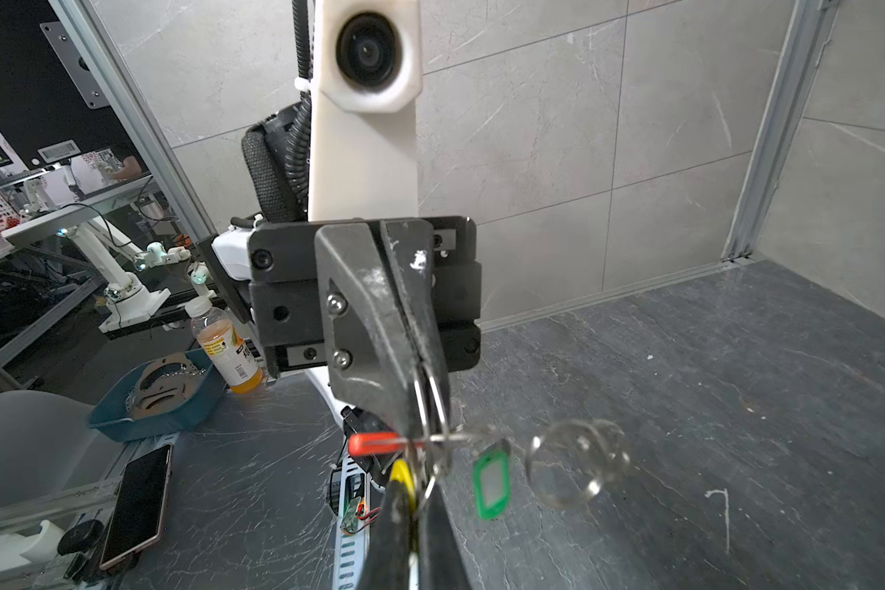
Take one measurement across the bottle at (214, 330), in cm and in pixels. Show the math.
Physical span ≈ 19.8 cm
Edges: (193, 299), (253, 388)
Apparent span = √((253 − 193)² + (388 − 299)²) = 107 px
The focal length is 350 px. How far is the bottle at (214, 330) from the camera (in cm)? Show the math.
Depth = focal length × physical span / apparent span = 350 × 19.8 / 107 = 64.8 cm
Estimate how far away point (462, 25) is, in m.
0.52
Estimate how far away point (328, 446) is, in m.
0.57
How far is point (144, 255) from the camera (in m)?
1.01
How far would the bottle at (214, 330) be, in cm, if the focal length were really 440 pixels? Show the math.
Depth = focal length × physical span / apparent span = 440 × 19.8 / 107 = 81.4 cm
